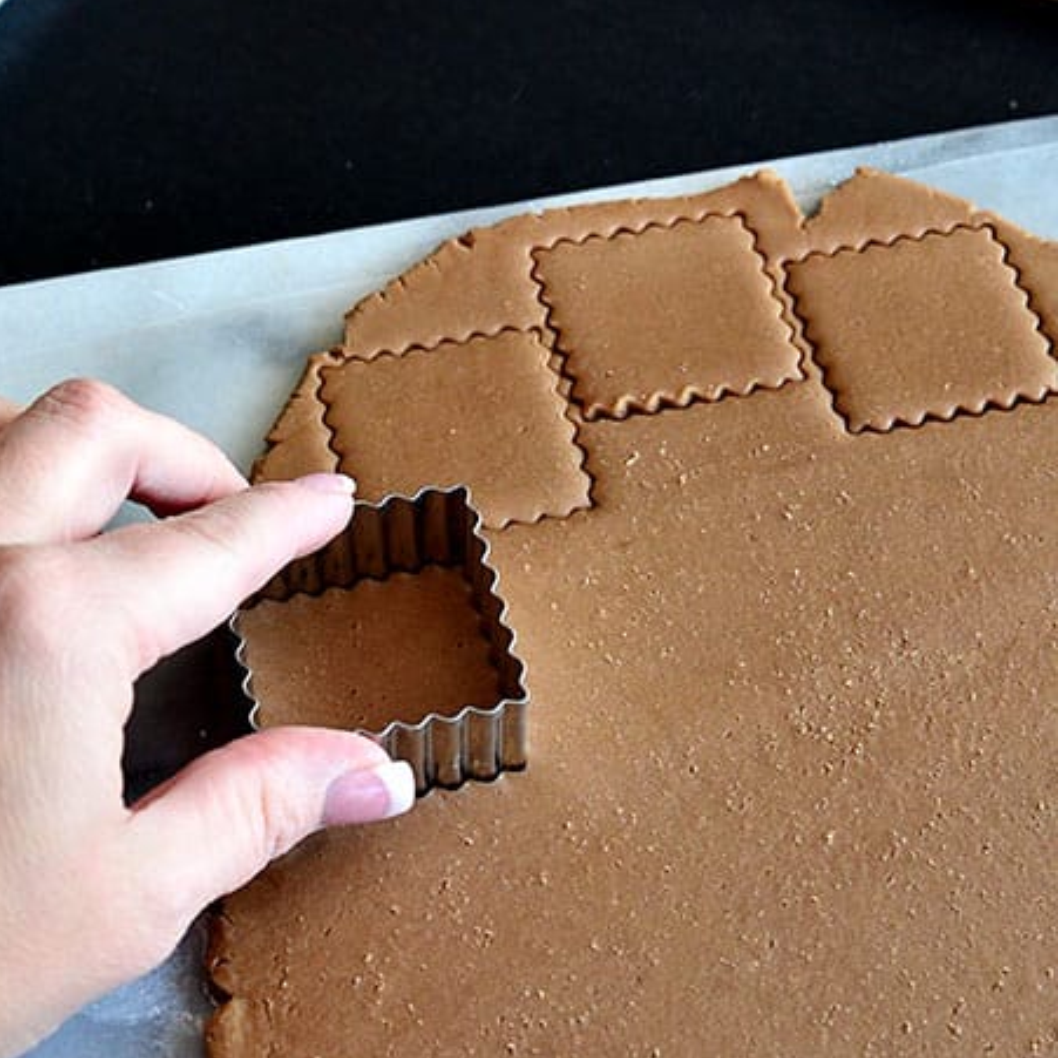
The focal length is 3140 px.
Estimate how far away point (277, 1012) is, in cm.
53.9
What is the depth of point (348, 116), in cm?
70.1
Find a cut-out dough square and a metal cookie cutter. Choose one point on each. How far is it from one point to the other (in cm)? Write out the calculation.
Cut-out dough square: pixel (460, 425), depth ≈ 61.1 cm
Metal cookie cutter: pixel (418, 550), depth ≈ 58.9 cm
Offset across the image ≈ 2.5 cm
Depth offset = 61.1 − 58.9 = 2.2 cm
Distance = √(offset across the image² + depth offset²) = √(2.5² + 2.2²) = 3.3 cm
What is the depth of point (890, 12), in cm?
70.5
